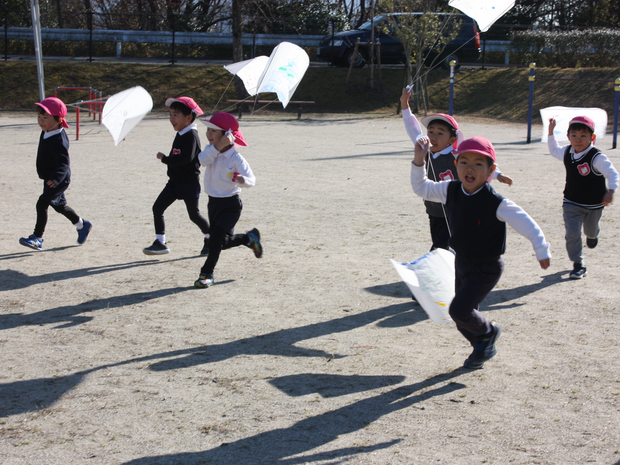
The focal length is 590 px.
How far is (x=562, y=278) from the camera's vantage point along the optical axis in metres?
5.50

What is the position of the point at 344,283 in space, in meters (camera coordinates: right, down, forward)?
(0.31, 0.46, 5.38)

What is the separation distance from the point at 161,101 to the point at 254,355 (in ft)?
70.0

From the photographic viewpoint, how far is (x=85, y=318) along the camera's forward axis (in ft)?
14.7

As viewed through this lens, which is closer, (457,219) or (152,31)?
(457,219)

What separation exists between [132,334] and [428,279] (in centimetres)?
214

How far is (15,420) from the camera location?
10.1 ft

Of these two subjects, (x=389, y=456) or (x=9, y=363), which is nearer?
(x=389, y=456)

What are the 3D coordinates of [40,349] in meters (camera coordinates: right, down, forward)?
(-1.81, 0.79, 3.92)

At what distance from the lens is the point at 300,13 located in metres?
31.6

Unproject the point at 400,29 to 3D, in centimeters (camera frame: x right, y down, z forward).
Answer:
(345, -774, 2234)

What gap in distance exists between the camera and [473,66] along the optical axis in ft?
58.3

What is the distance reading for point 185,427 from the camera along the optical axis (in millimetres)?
3032

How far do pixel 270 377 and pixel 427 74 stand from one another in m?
23.6

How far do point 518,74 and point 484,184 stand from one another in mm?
22698

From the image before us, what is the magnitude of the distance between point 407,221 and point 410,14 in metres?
15.9

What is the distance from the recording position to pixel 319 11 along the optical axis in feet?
106

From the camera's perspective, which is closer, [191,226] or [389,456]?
[389,456]

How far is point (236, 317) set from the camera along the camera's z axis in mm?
4560

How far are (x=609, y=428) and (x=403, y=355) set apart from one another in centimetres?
130

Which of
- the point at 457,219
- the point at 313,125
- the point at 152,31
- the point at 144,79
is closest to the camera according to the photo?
the point at 457,219

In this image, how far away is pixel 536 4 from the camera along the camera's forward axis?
31.3m

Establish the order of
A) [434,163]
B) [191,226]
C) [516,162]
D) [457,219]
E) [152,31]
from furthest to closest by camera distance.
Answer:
[152,31], [516,162], [191,226], [434,163], [457,219]
